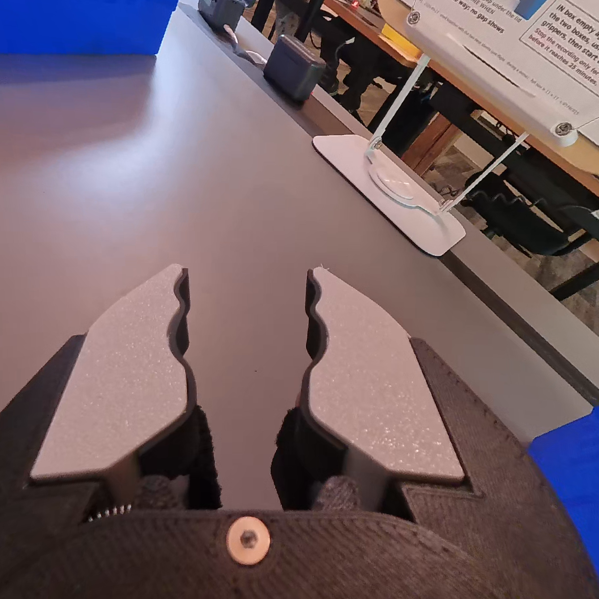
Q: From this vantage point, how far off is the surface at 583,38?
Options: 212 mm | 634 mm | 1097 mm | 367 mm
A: 367 mm
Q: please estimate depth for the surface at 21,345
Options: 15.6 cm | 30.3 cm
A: 15.6 cm
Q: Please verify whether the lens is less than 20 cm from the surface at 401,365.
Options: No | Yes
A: Yes
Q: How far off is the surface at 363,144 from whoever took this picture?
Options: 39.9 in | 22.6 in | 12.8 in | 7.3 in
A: 22.6 in
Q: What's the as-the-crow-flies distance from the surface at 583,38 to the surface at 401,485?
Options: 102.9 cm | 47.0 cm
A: 47.0 cm
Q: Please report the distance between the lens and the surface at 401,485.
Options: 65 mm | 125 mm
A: 65 mm
